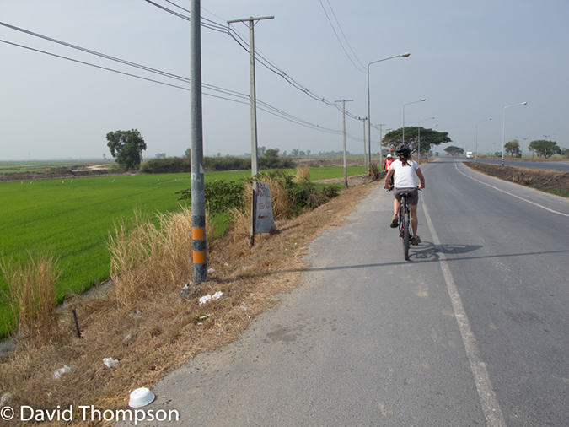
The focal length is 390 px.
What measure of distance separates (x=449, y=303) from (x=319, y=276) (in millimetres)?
1960

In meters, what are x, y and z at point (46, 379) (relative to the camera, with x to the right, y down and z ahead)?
(-2.46, 1.72, 4.01)

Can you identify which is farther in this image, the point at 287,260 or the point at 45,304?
the point at 287,260

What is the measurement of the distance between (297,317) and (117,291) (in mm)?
4001

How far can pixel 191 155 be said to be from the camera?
19.2ft

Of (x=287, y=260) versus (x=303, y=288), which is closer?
(x=303, y=288)

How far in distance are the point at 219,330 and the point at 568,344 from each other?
135 inches

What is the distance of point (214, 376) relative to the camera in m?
3.34

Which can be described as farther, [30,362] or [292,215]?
[292,215]

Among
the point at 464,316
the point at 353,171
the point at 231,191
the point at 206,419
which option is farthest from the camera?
the point at 353,171

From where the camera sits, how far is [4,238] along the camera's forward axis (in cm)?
1273

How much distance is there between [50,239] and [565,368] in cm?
1364

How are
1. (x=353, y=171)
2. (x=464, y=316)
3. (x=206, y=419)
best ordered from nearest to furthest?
(x=206, y=419), (x=464, y=316), (x=353, y=171)

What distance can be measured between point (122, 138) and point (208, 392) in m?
82.9

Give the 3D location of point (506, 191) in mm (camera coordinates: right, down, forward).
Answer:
(10587, -1027, 18469)

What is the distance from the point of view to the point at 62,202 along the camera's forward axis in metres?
23.7

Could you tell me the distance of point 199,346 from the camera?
3896 mm

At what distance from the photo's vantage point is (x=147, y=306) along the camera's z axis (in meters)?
6.15

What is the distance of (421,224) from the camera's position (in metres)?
9.99

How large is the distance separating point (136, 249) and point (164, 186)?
102ft

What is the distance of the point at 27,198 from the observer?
2591 centimetres

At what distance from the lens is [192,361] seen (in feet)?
11.9

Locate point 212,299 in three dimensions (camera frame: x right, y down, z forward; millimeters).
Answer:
(-952, 1136, 5137)
